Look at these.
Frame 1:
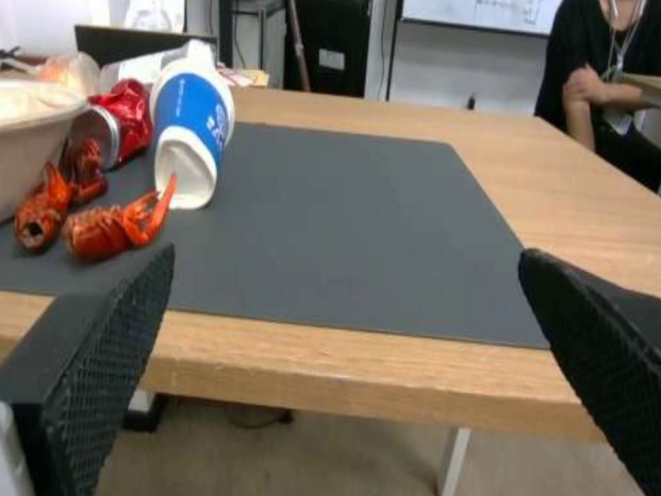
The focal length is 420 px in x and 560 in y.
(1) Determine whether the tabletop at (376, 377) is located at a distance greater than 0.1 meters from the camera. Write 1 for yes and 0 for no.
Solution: 1
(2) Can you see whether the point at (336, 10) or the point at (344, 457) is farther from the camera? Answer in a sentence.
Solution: Of the point at (336, 10) and the point at (344, 457), the more remote from the camera is the point at (336, 10).
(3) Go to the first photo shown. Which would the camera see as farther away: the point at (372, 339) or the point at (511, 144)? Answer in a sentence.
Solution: When the point at (372, 339) and the point at (511, 144) are compared by camera distance, the farther is the point at (511, 144).
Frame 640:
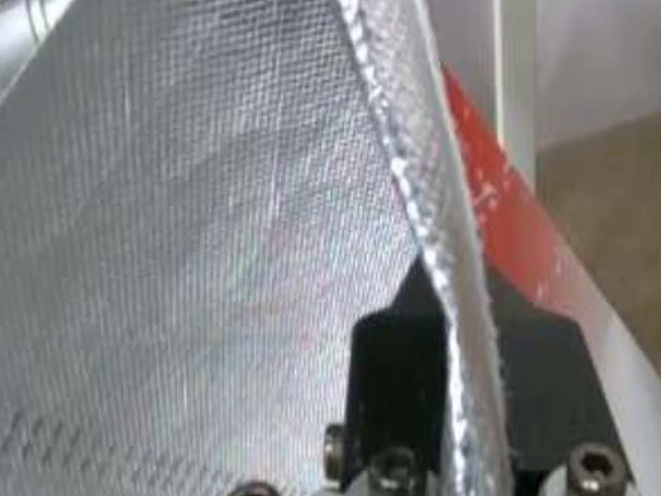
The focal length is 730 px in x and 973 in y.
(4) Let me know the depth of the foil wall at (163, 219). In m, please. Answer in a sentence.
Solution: The photo places the foil wall at (163, 219) at a depth of 0.169 meters.
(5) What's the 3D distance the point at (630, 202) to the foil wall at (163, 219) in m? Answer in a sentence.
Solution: The straight-line distance between the point at (630, 202) and the foil wall at (163, 219) is 1.332 meters.
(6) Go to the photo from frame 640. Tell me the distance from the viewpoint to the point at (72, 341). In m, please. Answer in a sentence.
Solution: The depth at the point at (72, 341) is 0.171 meters.
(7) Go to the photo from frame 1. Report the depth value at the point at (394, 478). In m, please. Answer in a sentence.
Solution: From where the picture was taken, the point at (394, 478) is about 1.109 meters away.
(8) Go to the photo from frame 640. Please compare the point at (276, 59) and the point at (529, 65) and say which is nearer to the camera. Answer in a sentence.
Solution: Of the point at (529, 65) and the point at (276, 59), the one nearer the lens is the point at (276, 59).
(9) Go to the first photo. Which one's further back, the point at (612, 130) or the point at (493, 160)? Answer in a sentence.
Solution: Of the point at (612, 130) and the point at (493, 160), the camera is farther from the point at (612, 130).
